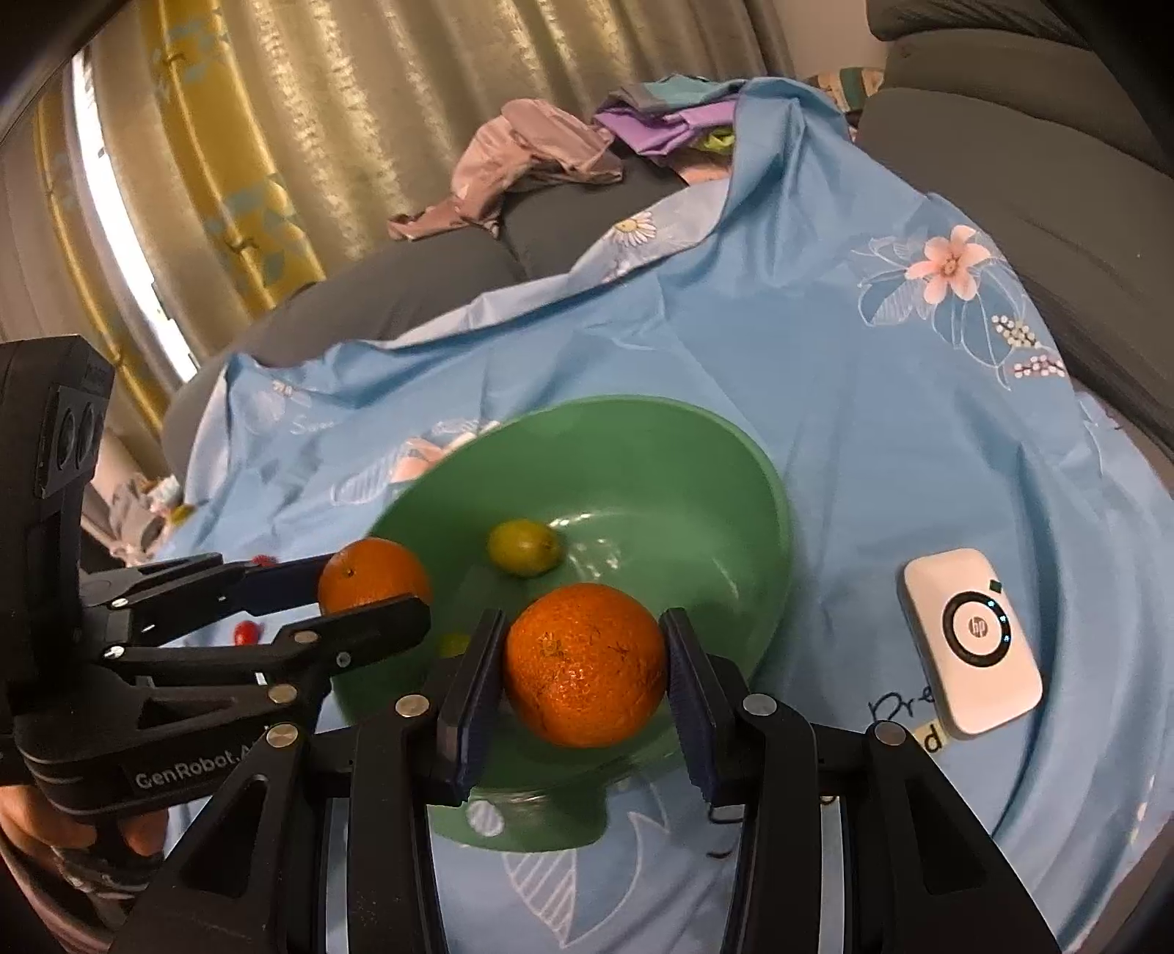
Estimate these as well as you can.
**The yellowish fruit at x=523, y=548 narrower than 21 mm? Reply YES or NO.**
NO

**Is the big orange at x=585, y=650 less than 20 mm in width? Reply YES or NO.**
NO

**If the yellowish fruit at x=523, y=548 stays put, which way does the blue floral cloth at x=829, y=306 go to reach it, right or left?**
left

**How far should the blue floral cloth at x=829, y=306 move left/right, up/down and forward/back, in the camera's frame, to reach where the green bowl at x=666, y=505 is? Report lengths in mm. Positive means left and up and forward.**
[223, -217, -163]

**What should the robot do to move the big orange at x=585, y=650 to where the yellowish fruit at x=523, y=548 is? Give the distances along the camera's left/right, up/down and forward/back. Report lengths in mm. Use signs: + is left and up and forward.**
[34, 7, 155]

